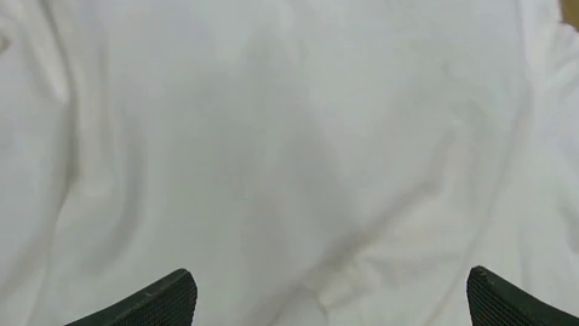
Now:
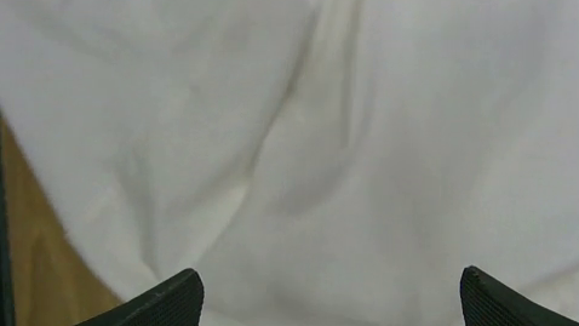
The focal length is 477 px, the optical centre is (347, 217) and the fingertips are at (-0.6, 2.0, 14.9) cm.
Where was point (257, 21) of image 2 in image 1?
[16, 125]
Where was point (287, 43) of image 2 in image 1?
[52, 138]
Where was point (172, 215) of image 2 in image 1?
out of view
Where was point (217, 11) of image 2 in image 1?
out of view
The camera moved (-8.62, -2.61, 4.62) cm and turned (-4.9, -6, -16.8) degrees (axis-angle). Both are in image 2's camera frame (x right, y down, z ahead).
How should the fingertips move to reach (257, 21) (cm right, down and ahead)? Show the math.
In image 1: (16, 125)
Lens distortion: small
With the camera's turn undone = (16, 125) rotated by (4.9, 6, 16.8) degrees = (121, 7)
Disparity in x = 121 − 257 = -136 px
Pixels from centre = 121 − 347 = -226 px
Depth = (focal length × move right − pixels from centre × move ahead) / disparity = (477 × (-8.62) − (-226) × 4.62) / (-136) = (-4111.74 − (-1044.12)) / (-136) = -3067.62 / (-136) = 22.6 cm
Right of the camera = (x − centre x) × depth / focal length = (257 − 347) × 22.6 / 477 = -4.3 cm
Down from the camera = (y − centre y) × depth / focal length = (21 − 217) × 22.6 / 477 = -9.3 cm
Offset = (right, down, depth) − fingertips = (-4.3, -9.3, 22.6) − (-0.6, 2.0, 14.9) = (-3.7, -11.3, 7.7) cm
Between the fingers? no
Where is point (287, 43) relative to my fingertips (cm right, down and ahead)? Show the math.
In image 1: (52, 138)
Lens distortion: small
With the camera's turn undone = (52, 138) rotated by (4.9, 6, 16.8) degrees = (150, 28)
Disparity in x = 150 − 287 = -137 px
Pixels from centre = 150 − 347 = -197 px
Depth = (focal length × move right − pixels from centre × move ahead) / disparity = (477 × (-8.62) − (-197) × 4.62) / (-137) = (-4111.74 − (-910.14)) / (-137) = -3201.6 / (-137) = 23.4 cm
Right of the camera = (x − centre x) × depth / focal length = (287 − 347) × 23.4 / 477 = -2.9 cm
Down from the camera = (y − centre y) × depth / focal length = (43 − 217) × 23.4 / 477 = -8.5 cm
Offset = (right, down, depth) − fingertips = (-2.9, -8.5, 23.4) − (-0.6, 2.0, 14.9) = (-2.3, -10.5, 8.5) cm
Between the fingers? no
